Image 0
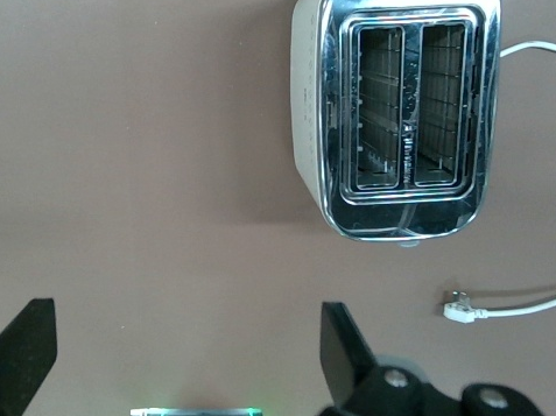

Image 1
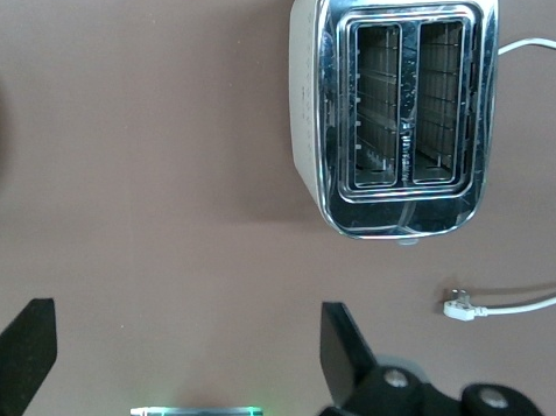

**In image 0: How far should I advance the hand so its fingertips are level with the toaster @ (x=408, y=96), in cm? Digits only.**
22.7

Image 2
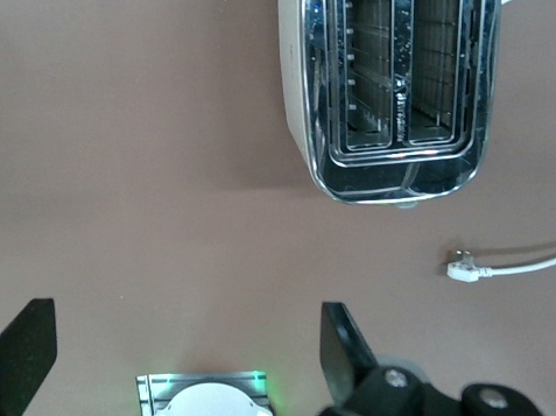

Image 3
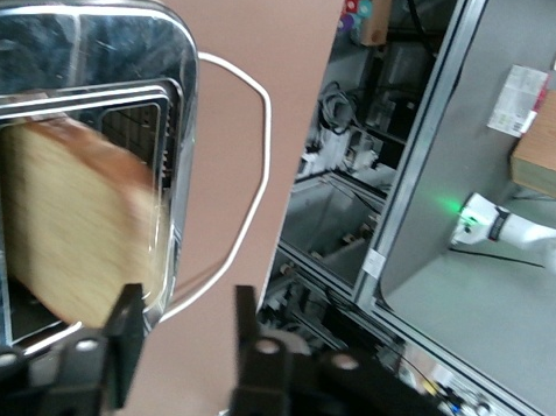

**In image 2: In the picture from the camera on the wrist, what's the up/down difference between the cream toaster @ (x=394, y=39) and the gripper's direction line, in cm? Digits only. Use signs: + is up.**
12.1

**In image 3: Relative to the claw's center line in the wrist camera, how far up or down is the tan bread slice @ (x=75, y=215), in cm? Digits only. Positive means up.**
3.1

